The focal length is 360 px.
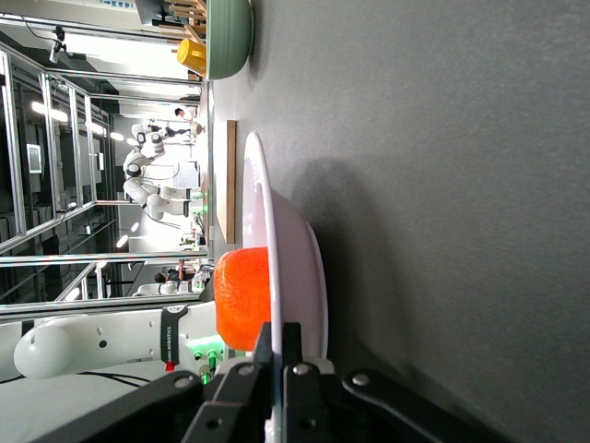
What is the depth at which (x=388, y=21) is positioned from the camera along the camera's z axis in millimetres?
142

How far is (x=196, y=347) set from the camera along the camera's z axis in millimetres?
748

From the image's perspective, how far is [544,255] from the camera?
7.9 centimetres

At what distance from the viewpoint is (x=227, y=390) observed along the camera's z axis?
0.108 meters

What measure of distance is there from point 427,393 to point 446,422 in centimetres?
2.8

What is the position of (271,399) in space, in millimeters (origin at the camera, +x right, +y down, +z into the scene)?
(-10, 65, 132)

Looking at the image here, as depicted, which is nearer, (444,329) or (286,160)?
(444,329)

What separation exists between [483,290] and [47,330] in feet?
2.504

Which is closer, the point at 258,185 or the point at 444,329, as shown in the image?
the point at 444,329

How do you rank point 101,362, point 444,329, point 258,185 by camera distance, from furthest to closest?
point 101,362 > point 258,185 > point 444,329

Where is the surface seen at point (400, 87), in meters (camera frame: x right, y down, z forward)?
(0.039, -0.051, 0.134)

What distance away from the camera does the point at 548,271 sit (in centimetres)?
7.8

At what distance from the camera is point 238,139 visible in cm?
61.4

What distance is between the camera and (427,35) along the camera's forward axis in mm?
119

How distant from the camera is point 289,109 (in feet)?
0.954

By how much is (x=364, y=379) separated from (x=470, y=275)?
4.5cm

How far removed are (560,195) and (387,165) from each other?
0.073 meters
